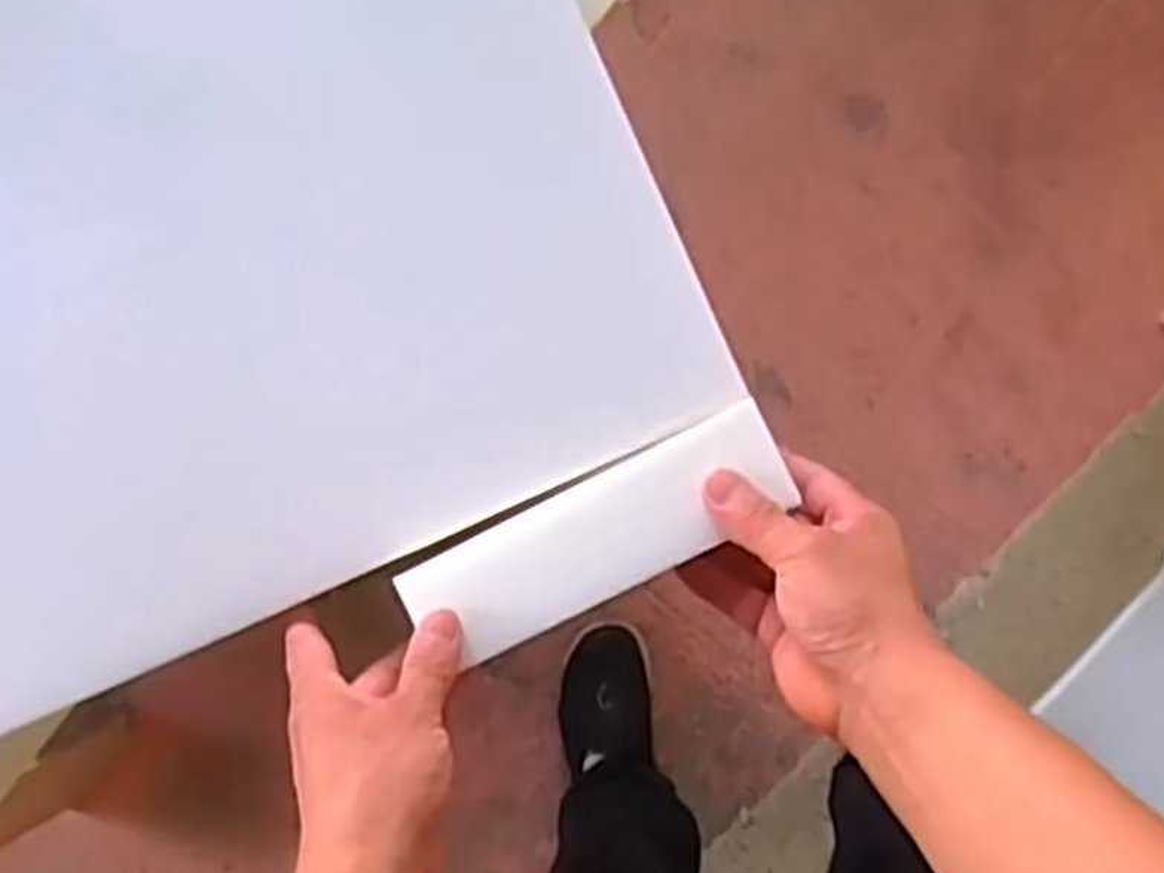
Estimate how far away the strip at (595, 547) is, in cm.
52.1
